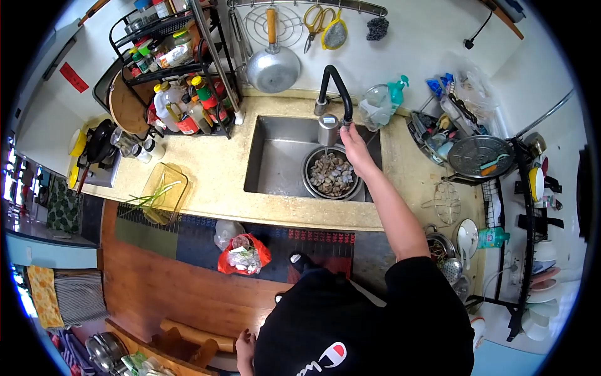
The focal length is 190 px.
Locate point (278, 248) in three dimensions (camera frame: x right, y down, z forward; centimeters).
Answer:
(-15.4, 42.0, 146.6)

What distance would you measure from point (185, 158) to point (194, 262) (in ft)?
3.249

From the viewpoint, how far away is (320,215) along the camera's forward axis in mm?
708

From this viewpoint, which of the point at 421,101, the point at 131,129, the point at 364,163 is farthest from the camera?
the point at 421,101

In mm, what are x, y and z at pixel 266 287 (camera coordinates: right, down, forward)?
(-249, 714, 1337)

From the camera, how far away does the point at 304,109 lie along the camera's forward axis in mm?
802

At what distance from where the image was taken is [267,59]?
51.9 cm

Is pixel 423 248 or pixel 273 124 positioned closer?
pixel 423 248

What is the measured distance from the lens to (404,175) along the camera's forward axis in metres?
0.753

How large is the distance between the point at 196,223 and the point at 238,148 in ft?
3.230

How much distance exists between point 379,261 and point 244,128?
929 millimetres

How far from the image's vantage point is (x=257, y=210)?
69.5 cm

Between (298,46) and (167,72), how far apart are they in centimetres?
46.3

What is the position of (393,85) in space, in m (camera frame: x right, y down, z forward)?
(0.366, -0.421, 0.594)

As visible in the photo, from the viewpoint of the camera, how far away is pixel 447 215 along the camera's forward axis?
0.647 m

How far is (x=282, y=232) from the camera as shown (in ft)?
4.802

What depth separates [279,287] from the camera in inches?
52.72

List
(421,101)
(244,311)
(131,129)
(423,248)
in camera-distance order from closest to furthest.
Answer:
(423,248) → (131,129) → (421,101) → (244,311)

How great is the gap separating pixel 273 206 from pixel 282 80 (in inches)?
18.28

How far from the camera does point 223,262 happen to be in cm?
99.7

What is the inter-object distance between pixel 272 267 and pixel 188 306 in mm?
835

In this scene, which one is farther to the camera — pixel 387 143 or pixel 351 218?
pixel 387 143
